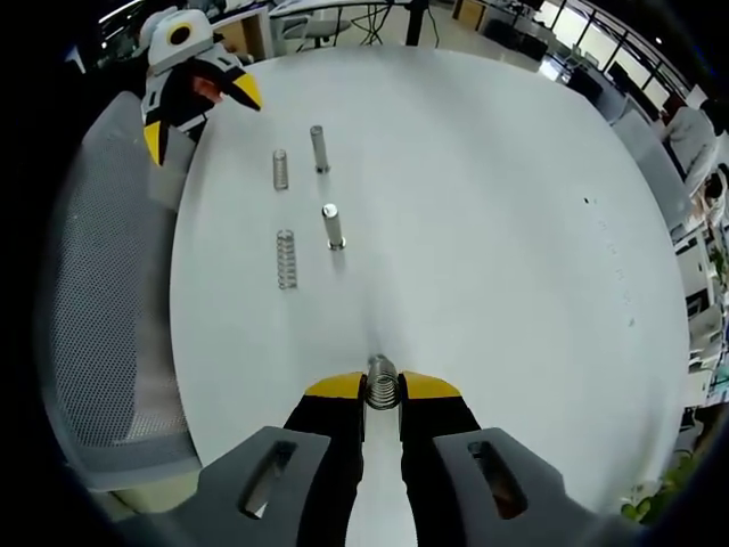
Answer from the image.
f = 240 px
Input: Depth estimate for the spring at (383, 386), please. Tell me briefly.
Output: About 107 mm from the camera.
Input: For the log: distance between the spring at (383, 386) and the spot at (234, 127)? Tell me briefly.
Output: Approximately 382 mm.
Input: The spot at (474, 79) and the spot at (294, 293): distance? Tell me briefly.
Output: It comes to 527 mm.
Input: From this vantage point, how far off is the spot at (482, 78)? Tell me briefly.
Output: Depth: 363 mm.
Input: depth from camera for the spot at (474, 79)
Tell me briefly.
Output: Roughly 355 mm from the viewpoint.
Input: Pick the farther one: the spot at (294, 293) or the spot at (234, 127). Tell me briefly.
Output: The spot at (234, 127) is further.
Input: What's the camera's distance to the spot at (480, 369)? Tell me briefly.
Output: The depth is 188 mm.
